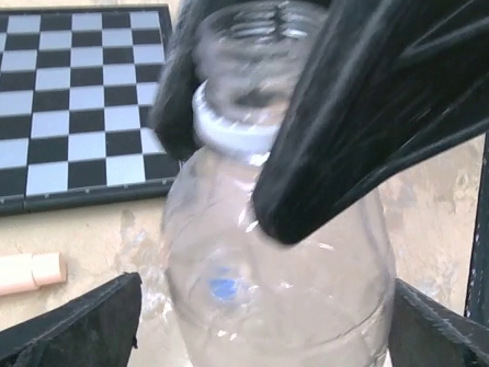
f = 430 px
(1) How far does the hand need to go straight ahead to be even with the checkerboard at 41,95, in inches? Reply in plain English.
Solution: The gripper's remaining advance to be level with the checkerboard at 41,95 is 12.7 inches.
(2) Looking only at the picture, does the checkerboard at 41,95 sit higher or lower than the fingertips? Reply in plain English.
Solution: In the picture, the checkerboard at 41,95 appears higher than the fingertips.
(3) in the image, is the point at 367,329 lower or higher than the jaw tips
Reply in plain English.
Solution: In the image, the point at 367,329 appears lower than the jaw tips.
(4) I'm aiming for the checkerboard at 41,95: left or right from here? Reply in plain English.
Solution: Relative to my fingers, the checkerboard at 41,95 is on my left.
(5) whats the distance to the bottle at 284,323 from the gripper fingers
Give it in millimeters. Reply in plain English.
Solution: The distance from the fingertips to the bottle at 284,323 is 42 millimeters.
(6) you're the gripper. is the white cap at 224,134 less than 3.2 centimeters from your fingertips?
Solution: No.
